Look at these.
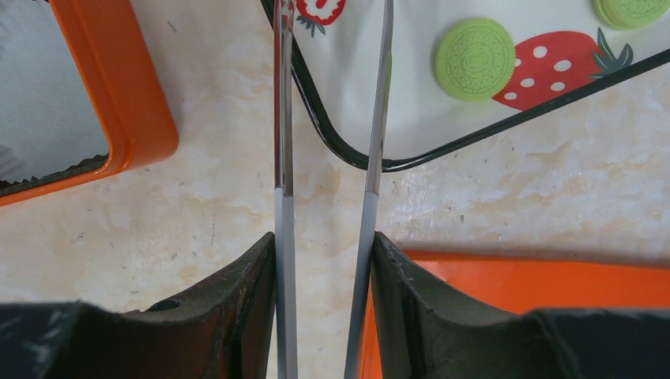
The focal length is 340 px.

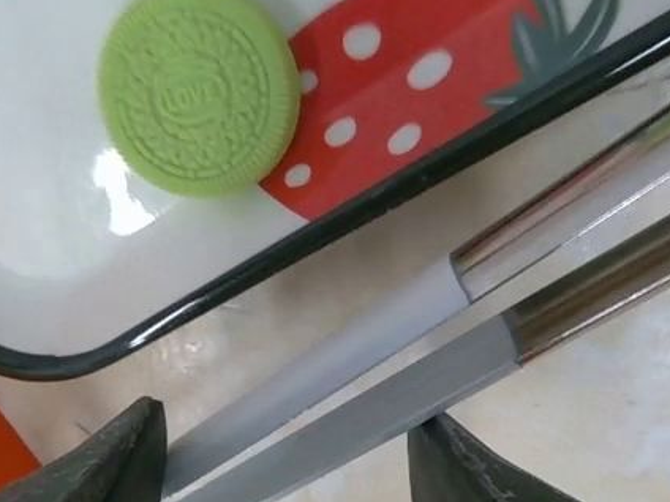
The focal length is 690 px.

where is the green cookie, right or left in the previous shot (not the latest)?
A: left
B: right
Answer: B: right
